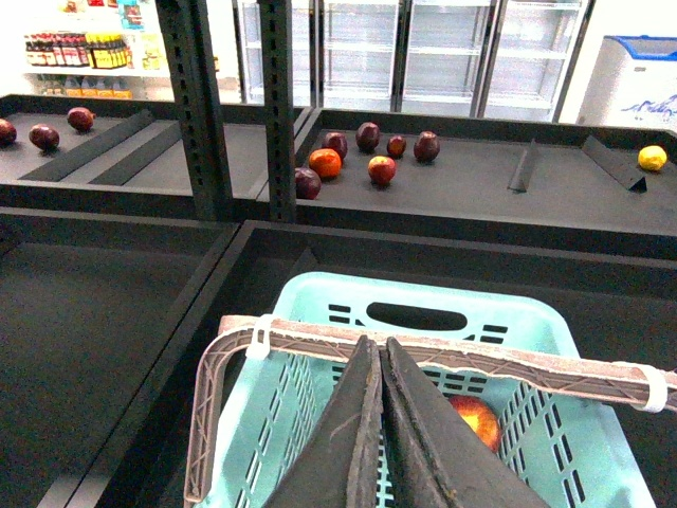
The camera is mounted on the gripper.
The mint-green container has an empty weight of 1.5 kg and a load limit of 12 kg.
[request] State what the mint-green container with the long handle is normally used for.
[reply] It is used for holding and carrying items, such as groceries.
[request] i need the depth for the spot at (475, 325)
Give it in centimeters.
[reply] approx. 45.2 centimetres
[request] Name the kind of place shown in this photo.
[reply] A grocery store
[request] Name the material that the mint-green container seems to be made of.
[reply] Plastic
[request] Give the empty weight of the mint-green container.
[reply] 1.5 kg
